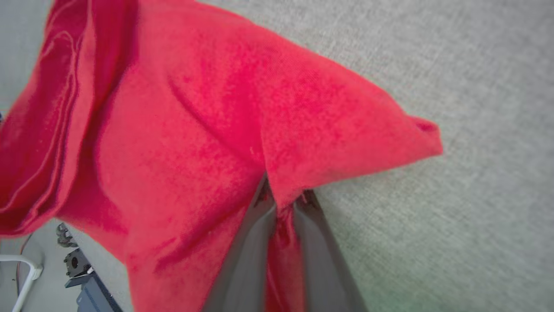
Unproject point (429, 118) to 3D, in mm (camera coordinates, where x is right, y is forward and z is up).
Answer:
(64, 86, 15)

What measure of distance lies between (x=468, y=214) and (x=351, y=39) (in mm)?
89

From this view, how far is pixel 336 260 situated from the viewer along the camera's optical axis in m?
0.060

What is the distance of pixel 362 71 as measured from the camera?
0.317 ft

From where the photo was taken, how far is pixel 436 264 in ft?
0.270

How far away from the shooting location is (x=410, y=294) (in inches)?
3.33

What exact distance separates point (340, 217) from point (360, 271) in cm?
2.4

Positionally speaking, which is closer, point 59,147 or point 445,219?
point 445,219

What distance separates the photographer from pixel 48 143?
0.551ft

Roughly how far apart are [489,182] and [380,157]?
0.043 meters

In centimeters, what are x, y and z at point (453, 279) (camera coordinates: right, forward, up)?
(7.0, 8.0, -4.9)

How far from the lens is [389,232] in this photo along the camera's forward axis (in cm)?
8.9

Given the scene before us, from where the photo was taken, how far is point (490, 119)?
0.261 feet

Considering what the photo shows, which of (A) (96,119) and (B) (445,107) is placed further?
(A) (96,119)

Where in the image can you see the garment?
[194,130]

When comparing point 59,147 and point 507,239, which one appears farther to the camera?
point 59,147

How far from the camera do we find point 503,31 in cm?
8.1

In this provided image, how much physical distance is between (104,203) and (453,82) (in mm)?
218
